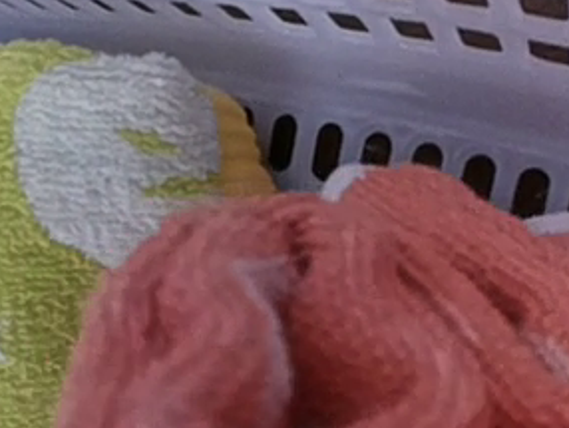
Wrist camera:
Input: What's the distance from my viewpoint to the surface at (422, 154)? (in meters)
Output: 0.116 m
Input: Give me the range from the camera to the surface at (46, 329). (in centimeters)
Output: 10.2 cm
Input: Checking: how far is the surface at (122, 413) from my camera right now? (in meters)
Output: 0.070 m
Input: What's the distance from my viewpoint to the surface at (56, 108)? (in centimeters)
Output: 9.6 cm
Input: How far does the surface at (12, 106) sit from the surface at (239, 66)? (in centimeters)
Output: 4.7 cm
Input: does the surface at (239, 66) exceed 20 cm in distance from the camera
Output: no
